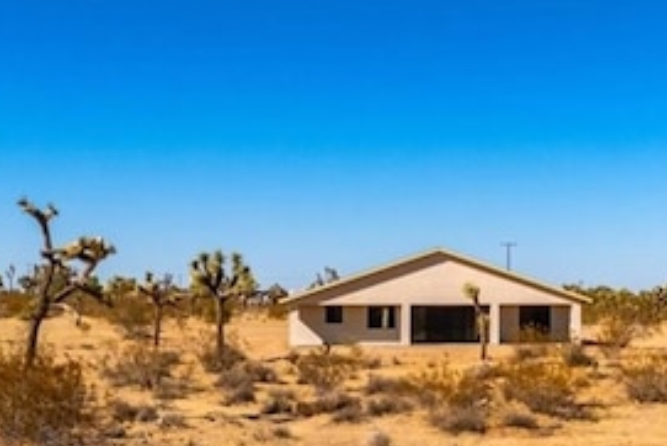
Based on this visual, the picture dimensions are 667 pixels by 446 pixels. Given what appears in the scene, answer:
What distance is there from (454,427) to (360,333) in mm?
24350

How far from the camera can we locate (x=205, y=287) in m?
38.4

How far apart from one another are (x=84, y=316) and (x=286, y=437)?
52713 mm

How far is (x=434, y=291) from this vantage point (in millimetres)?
43202

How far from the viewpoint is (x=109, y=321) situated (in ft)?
199

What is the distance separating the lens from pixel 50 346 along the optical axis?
4080cm

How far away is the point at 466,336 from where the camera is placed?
45.8 m

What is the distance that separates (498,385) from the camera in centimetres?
2467

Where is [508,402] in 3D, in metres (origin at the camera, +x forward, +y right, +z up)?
(21.47, 3.70, -3.82)

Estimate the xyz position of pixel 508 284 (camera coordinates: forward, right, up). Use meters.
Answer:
(43.40, 7.45, -2.64)

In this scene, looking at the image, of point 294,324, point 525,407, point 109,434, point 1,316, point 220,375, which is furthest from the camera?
point 1,316

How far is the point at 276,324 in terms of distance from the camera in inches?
2641

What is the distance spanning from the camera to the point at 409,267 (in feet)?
142

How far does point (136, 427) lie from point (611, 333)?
2461cm

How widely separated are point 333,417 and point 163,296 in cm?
2396

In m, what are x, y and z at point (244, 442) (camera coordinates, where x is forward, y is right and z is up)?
(17.07, -1.42, -3.59)

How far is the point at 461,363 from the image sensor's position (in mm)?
35017

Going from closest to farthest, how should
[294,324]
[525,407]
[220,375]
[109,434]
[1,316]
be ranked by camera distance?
[109,434] → [525,407] → [220,375] → [294,324] → [1,316]

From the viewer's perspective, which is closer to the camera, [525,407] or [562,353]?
[525,407]

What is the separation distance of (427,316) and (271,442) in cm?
2876

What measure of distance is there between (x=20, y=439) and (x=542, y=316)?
107 feet

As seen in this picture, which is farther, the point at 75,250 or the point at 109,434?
the point at 75,250

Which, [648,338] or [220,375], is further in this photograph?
[648,338]
